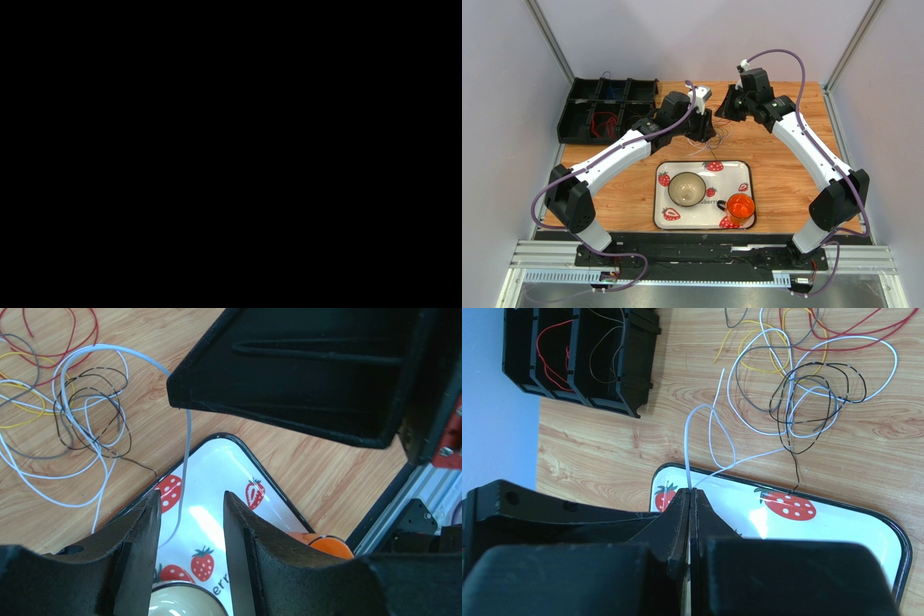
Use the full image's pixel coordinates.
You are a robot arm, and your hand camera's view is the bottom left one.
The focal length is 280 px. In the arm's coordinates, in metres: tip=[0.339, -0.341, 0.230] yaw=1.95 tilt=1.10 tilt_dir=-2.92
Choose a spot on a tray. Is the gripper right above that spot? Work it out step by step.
Tray: pixel (237, 468)
Spot straight below the gripper: (143, 511)
Offset right in the image: about 0.128 m
Offset up in the image: about 0.063 m
Image right, in the arm's axes = (cos(yaw), sin(yaw)) = (cos(1.95), sin(1.95)) = (-0.370, 0.929)
Image up, in the arm's axes = (-sin(yaw), cos(yaw)) = (-0.929, -0.370)
Move = offset right * image right + offset up * image up = 0.128 * (-0.370, 0.929) + 0.063 * (-0.929, -0.370) = (-0.106, 0.096) m
Target = tip + move = (0.339, -0.341) + (-0.106, 0.096) = (0.233, -0.245) m
Distance to move = sqrt((-0.106)^2 + 0.096^2) = 0.143 m
Lined up (within 0.02 m)? 0.143 >= 0.02, so no
